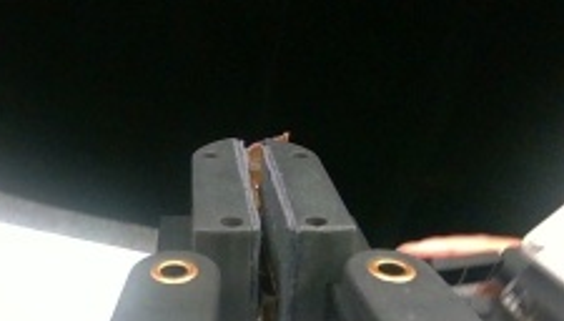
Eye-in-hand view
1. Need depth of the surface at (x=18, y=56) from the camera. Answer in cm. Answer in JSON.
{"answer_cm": 109.8}
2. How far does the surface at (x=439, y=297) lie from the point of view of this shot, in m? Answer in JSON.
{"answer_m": 0.071}
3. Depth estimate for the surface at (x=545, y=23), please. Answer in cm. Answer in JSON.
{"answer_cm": 106.2}
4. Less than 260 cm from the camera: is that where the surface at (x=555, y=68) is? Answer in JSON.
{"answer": true}
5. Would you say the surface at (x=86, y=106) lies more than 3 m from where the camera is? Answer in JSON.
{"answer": false}
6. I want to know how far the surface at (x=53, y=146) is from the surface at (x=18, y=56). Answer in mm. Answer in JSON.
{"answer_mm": 211}
